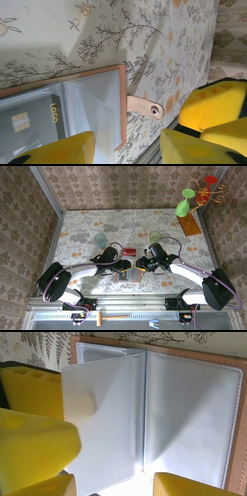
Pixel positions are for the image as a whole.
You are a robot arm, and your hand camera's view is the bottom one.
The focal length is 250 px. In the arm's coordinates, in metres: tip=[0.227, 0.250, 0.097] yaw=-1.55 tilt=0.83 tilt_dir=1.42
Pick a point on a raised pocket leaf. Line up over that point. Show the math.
Raised pocket leaf: at (103, 422)
Going straight down, the gripper lands at: (211, 422)
Gap right in the image: about -0.056 m
Gap up in the image: about -0.007 m
Image right, in the arm's axes = (cos(yaw), sin(yaw)) = (cos(-1.55), sin(-1.55)) = (0.021, -1.000)
Image up, in the arm's axes = (-sin(yaw), cos(yaw)) = (1.000, 0.021)
Move = gap right * image right + gap up * image up = -0.056 * (0.021, -1.000) + (-0.007) * (1.000, 0.021) = (-0.008, 0.056) m
Goal = tip + move = (0.227, 0.250) + (-0.008, 0.056) = (0.219, 0.306) m
Length of the move = sqrt((-0.008)^2 + 0.056^2) = 0.057 m
Lined up before moving (within 0.02 m)? 0.057 >= 0.02, so no
